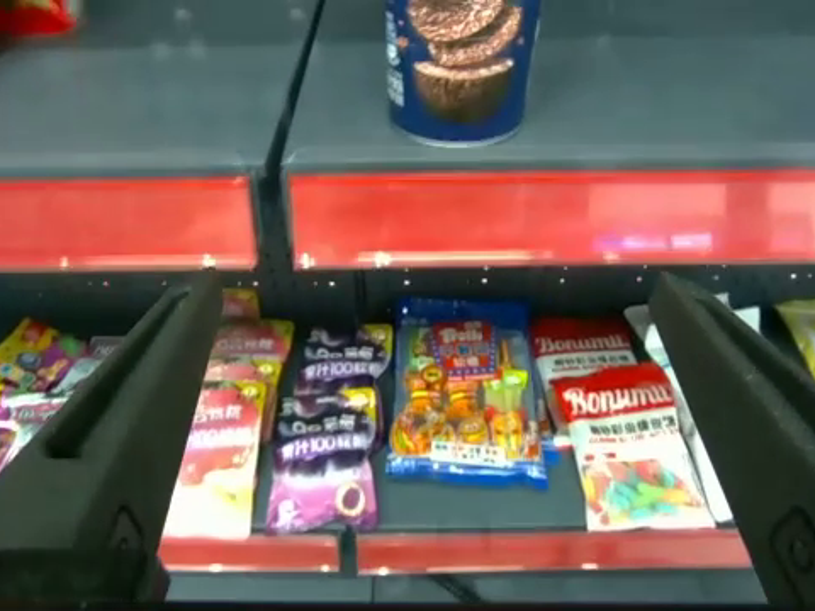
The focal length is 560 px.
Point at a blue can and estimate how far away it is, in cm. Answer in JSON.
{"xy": [460, 41], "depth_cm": 21.6}
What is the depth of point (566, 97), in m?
0.272
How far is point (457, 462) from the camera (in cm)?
54.5
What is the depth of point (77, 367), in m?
0.660
